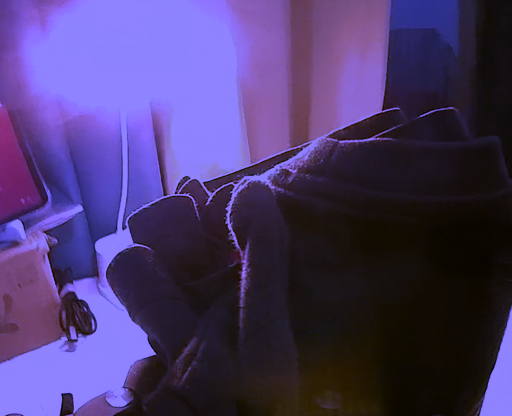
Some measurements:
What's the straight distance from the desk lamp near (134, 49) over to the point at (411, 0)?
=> 38.3 in
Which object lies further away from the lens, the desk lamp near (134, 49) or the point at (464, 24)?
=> the point at (464, 24)
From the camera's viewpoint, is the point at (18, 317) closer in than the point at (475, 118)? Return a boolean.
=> true
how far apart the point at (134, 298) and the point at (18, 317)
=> 13.8 in
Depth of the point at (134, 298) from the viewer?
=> 3.2 in
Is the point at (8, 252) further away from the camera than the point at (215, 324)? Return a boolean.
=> true
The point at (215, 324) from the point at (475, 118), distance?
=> 53.3 in
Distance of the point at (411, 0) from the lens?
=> 36.8 in
